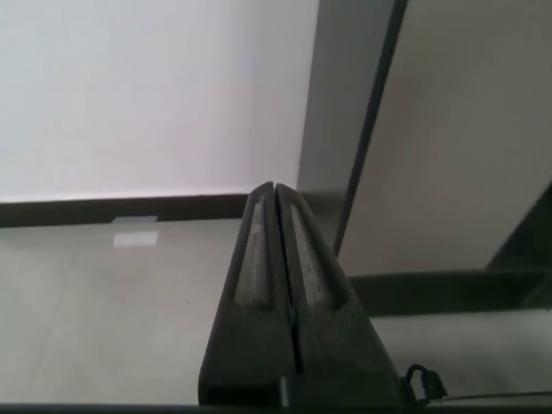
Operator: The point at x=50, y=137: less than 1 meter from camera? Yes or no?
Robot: Yes.
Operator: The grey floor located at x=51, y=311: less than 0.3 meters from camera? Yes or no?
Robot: No.
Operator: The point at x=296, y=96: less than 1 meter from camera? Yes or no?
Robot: Yes.
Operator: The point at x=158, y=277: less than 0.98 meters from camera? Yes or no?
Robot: Yes.
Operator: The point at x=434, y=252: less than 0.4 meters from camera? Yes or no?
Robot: No.
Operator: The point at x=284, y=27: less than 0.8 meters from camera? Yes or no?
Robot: Yes.
